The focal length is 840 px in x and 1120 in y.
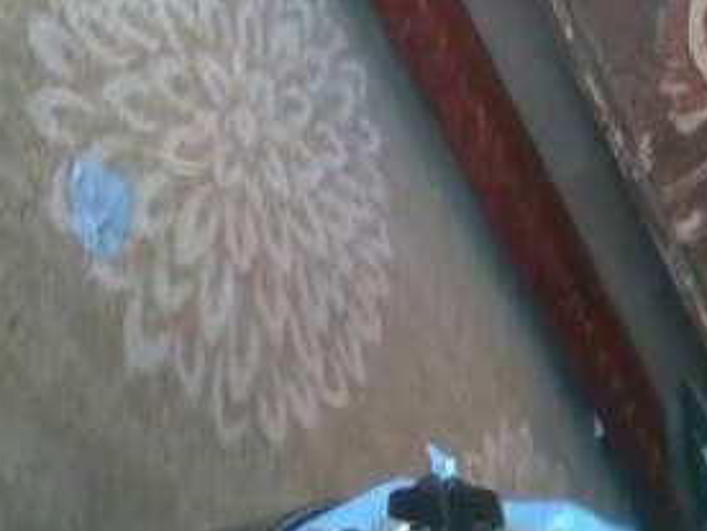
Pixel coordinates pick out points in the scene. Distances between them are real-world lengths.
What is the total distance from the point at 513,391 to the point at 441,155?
24.9 cm

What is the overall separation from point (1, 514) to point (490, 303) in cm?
67.2

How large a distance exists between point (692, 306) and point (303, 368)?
0.410 metres

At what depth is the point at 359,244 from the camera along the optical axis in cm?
88.5

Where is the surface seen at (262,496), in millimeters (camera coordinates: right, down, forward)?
(-75, 145, 711)

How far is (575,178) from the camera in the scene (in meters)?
0.910

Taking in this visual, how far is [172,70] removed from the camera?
2.394 feet

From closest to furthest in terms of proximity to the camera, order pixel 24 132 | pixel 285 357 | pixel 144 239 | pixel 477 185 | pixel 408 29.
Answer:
pixel 24 132 → pixel 144 239 → pixel 285 357 → pixel 408 29 → pixel 477 185

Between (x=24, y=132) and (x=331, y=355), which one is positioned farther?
(x=331, y=355)

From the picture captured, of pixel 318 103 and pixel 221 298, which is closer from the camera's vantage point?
pixel 221 298

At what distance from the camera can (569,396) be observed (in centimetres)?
119.7

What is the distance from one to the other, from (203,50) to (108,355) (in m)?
0.244

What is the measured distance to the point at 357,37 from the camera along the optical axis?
0.956m

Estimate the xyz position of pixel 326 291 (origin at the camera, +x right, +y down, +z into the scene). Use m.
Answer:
(-0.025, 0.018, 0.830)

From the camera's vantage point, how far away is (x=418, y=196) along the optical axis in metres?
0.993

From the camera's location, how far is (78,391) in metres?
0.599

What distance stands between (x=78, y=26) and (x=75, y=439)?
24.1 cm

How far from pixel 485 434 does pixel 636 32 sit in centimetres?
42.9

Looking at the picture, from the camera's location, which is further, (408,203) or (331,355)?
(408,203)

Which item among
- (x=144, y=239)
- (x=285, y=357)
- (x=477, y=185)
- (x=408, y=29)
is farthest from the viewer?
(x=477, y=185)

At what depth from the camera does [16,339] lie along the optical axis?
57.1cm

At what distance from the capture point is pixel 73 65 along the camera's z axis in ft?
2.137

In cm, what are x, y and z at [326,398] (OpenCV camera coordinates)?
(-2.4, 9.4, 79.8)
